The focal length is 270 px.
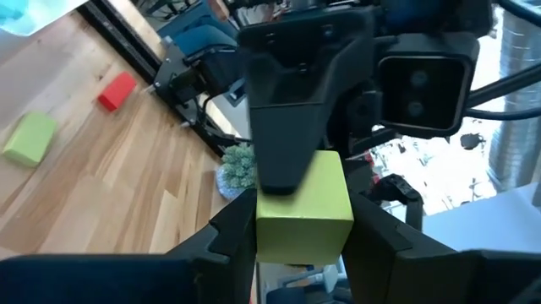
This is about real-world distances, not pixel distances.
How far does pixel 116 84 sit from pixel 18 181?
222mm

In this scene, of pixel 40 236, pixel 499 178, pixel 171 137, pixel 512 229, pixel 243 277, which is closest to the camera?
pixel 243 277

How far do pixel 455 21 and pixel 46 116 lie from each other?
16.38 inches

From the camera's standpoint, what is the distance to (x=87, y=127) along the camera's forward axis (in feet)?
1.244

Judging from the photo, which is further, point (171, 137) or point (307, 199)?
point (171, 137)

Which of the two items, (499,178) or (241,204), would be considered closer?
(241,204)

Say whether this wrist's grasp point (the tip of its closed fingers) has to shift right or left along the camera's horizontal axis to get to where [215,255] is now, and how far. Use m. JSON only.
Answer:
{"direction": "left", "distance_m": 0.022}

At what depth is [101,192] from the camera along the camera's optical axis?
0.360 m

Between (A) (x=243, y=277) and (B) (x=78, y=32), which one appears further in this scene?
(B) (x=78, y=32)

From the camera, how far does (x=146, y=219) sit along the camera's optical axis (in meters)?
0.411

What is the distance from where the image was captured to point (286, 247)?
0.091 metres

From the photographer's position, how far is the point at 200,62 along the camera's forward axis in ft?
1.818

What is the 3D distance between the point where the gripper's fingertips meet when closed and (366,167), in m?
0.122

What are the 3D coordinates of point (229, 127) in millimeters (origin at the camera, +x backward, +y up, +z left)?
(-756, 73, 118)

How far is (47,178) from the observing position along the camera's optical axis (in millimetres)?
306

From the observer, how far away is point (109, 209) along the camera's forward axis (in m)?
0.362

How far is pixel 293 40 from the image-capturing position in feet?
0.504

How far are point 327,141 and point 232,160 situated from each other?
1.439ft

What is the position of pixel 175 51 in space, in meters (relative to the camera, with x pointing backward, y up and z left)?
(-0.656, 0.249, 0.233)

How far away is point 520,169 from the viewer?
309.3 centimetres

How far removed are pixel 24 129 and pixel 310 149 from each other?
0.347 meters

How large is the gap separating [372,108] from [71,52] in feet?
1.473

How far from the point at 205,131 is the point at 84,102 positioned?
280mm

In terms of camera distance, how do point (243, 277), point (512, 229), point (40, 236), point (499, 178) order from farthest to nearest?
point (499, 178) > point (512, 229) > point (40, 236) > point (243, 277)

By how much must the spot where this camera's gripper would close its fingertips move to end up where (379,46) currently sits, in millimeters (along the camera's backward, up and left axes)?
(-54, 84, -55)

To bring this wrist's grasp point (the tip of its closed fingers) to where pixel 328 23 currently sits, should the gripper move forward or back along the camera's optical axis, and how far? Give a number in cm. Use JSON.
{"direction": "forward", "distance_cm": 4.0}

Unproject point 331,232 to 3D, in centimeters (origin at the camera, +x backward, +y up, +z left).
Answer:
(-8.6, -2.5, -1.9)
